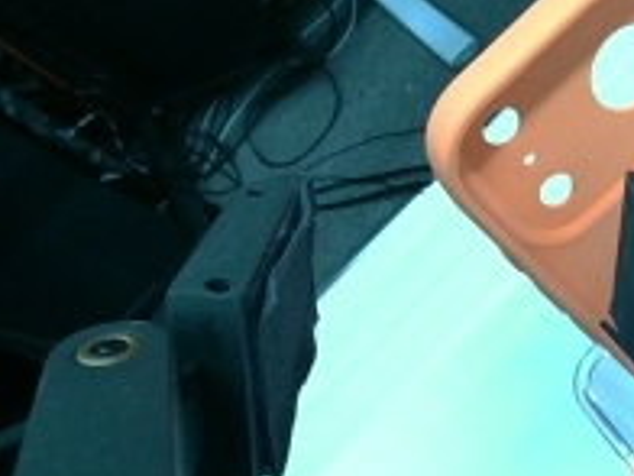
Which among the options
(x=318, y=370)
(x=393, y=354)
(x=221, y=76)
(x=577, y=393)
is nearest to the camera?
(x=577, y=393)

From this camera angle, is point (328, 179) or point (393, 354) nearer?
point (393, 354)

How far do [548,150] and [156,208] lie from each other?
136.4 centimetres

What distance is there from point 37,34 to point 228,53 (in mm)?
396

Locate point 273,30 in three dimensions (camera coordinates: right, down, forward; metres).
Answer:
(-0.092, -0.464, 1.590)

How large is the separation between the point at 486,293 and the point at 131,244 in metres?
1.208

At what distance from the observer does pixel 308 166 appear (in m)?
1.513

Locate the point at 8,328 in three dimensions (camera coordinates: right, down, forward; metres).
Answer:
(-0.531, 0.158, 1.314)

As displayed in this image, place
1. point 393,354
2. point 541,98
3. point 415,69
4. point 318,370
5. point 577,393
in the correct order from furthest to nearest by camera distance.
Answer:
1. point 415,69
2. point 318,370
3. point 393,354
4. point 577,393
5. point 541,98

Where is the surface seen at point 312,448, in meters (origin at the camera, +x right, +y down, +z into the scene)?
(-0.001, 0.095, 0.320)

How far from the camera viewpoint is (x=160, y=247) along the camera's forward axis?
4.768 ft

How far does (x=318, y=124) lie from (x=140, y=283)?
498 mm

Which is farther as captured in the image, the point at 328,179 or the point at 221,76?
the point at 221,76

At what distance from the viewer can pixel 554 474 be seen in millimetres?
224

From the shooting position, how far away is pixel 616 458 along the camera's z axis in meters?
0.211

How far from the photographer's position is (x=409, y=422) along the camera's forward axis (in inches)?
10.76

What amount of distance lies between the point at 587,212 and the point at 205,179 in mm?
1662

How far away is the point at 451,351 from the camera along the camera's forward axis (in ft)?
0.913

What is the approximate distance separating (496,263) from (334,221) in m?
1.094

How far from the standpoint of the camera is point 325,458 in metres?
0.312

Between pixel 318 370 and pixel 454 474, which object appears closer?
pixel 454 474

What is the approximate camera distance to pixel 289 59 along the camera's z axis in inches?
66.05

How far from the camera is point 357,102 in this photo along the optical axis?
1.510 m
